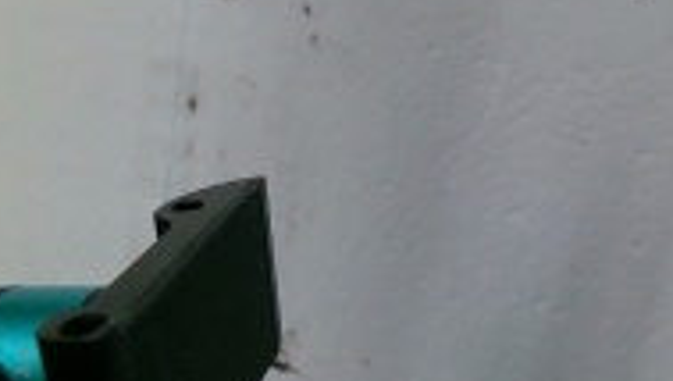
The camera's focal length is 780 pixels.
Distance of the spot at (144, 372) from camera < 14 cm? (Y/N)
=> Y
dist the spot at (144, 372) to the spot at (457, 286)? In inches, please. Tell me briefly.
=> distance from the spot at (144, 372) to the spot at (457, 286) is roughly 5.5 in
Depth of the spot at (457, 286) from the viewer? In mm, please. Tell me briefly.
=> Seen from the camera, the spot at (457, 286) lies at a depth of 206 mm.
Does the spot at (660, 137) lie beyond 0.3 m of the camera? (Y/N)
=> N
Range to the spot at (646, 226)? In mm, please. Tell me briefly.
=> Relative to the camera, the spot at (646, 226) sits at a depth of 187 mm.
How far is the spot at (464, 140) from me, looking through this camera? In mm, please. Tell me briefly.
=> In camera coordinates, the spot at (464, 140) has a depth of 201 mm.
